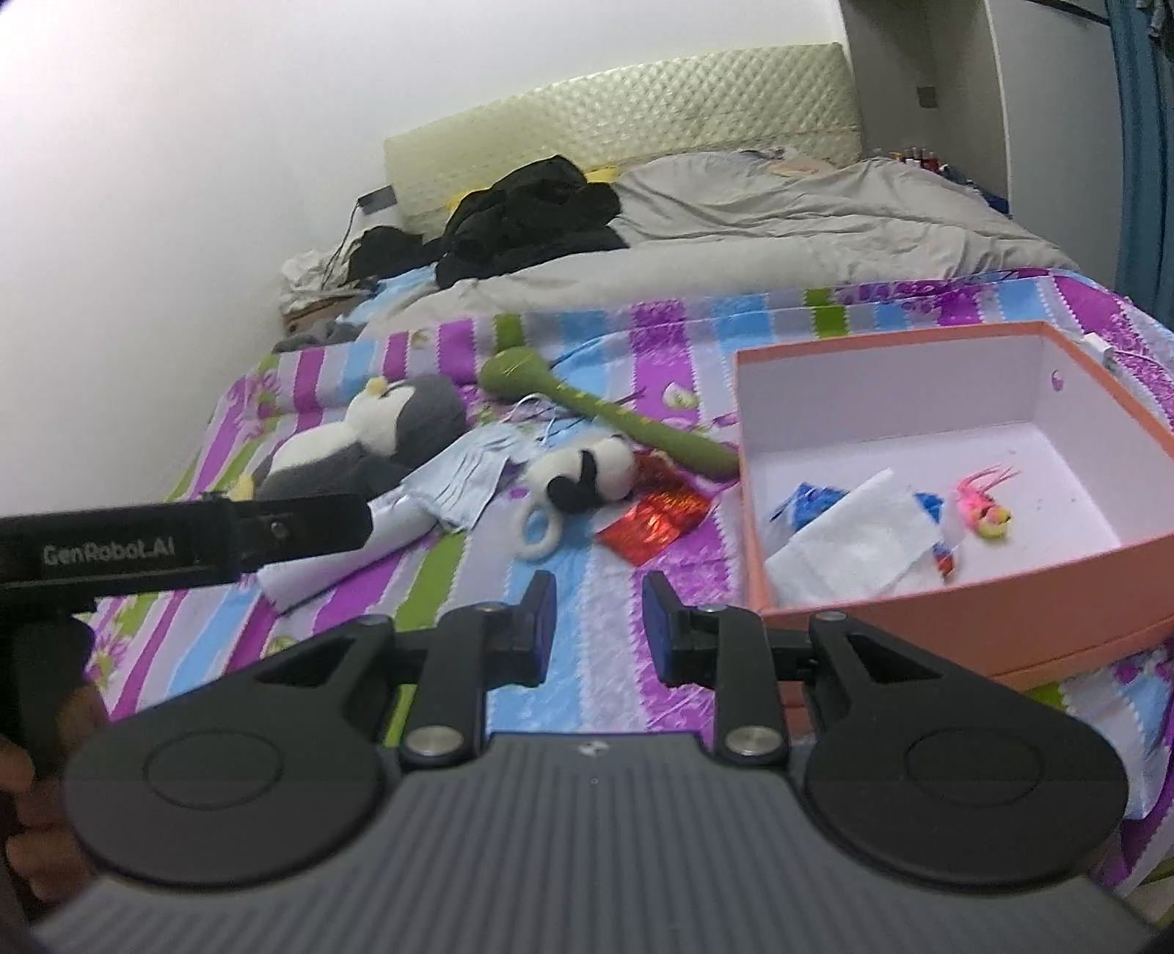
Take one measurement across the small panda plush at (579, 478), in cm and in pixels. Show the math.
Actual size ≈ 12.9 cm
Edge pixels: (516, 526), (626, 443)
Size in pixels = √((626 - 516)² + (526 - 443)²) = 138 px
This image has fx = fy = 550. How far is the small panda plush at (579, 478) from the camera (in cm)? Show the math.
Depth = focal length × actual size / size in pixels = 550 × 12.9 / 138 = 51.4 cm
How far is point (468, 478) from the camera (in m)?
0.575
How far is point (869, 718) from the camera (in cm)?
5.6
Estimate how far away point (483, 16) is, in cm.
154.8
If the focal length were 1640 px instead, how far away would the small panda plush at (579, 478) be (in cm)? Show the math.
Depth = focal length × actual size / size in pixels = 1640 × 12.9 / 138 = 153.3 cm
